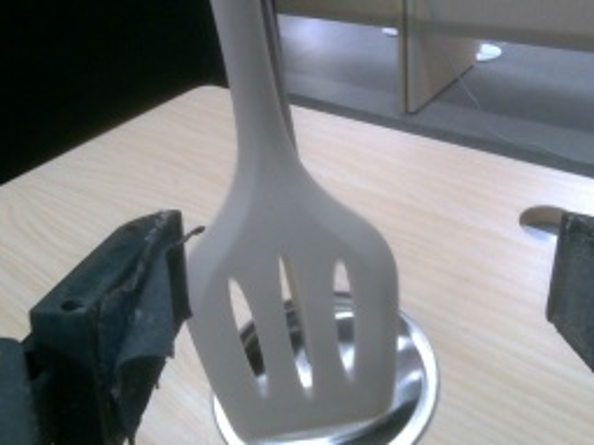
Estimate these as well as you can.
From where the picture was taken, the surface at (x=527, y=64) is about 2535 millimetres away.
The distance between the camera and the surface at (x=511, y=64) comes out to 2561 millimetres.
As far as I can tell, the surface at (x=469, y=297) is 376 millimetres from the camera.
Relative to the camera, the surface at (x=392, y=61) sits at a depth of 2715 millimetres.
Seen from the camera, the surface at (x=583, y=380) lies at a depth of 310 millimetres.
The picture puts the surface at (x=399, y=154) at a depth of 547 millimetres.
